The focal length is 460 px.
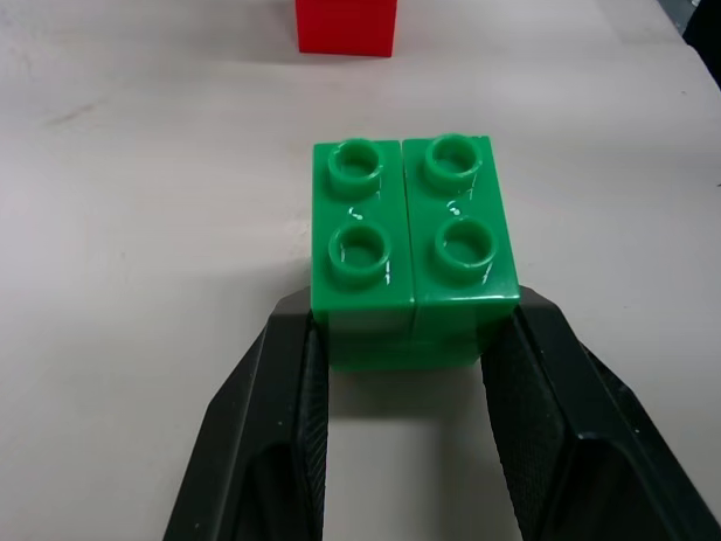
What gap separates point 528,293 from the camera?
0.088m

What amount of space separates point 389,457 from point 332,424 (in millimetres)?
13

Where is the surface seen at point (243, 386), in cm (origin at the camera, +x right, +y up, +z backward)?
(-1.8, -1.8, -7.1)

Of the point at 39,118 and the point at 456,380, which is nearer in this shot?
the point at 456,380

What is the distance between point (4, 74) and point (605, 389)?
0.186 m

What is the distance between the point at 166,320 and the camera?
104 mm

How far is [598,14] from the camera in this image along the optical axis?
0.561ft

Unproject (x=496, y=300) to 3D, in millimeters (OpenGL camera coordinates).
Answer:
(22, -5, -74)

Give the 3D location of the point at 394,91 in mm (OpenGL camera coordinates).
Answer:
(11, 57, -145)

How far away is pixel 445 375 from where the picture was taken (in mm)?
95

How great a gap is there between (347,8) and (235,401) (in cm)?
12.1

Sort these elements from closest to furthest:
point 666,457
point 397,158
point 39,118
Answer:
point 666,457, point 397,158, point 39,118

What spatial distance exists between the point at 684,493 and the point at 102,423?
0.329 ft

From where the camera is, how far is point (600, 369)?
68 mm

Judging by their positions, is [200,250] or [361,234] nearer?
[361,234]

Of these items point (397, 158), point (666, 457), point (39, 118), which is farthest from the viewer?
point (39, 118)

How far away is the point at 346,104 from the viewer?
142 millimetres

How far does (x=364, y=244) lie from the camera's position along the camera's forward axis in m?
0.080

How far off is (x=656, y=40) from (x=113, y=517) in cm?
21.8

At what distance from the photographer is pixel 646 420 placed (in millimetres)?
62

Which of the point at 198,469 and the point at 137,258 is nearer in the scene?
the point at 198,469

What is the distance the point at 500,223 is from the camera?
8.0 cm

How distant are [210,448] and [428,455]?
1.77 inches
